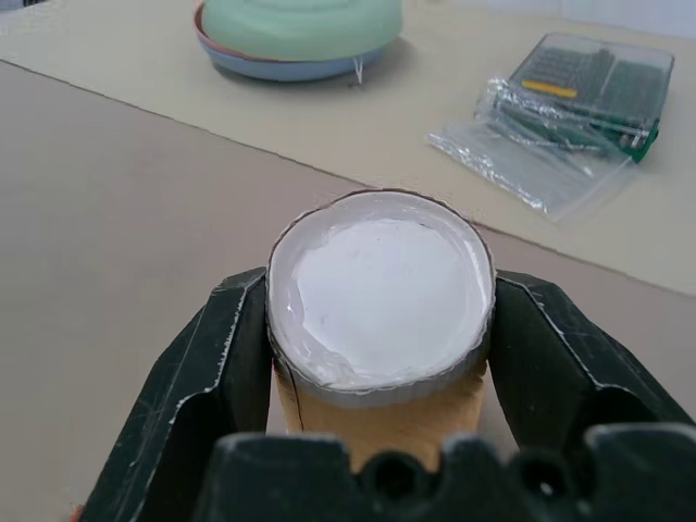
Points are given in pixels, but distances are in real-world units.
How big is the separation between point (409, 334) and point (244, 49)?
14.53 inches

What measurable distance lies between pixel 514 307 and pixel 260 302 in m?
0.051

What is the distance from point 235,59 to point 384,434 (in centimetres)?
37.8

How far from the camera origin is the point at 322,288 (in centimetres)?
9.2

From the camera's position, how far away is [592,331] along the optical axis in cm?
6.6

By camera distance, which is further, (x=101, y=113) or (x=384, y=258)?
(x=101, y=113)

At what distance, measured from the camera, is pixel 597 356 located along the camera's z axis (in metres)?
0.062

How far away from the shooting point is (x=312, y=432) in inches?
3.47

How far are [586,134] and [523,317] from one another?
0.947ft

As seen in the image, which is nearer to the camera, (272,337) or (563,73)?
(272,337)

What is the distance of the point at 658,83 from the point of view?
34.6cm

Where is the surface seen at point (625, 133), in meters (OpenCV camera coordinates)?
(0.206, -0.093, 0.307)

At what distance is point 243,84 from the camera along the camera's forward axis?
415 millimetres

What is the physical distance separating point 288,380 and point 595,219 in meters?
0.266

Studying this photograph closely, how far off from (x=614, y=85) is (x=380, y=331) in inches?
14.62

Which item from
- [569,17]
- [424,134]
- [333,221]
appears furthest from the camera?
[569,17]

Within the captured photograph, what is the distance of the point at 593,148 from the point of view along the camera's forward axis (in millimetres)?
309

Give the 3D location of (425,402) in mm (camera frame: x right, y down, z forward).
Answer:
(15, 26, 79)

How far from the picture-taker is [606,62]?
37.7 cm

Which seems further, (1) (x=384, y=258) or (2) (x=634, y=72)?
(2) (x=634, y=72)

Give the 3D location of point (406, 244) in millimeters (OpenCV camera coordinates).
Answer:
(15, -4, 100)

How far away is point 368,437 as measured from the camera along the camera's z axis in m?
0.083

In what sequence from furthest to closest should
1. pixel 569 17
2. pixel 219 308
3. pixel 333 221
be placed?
1. pixel 569 17
2. pixel 333 221
3. pixel 219 308
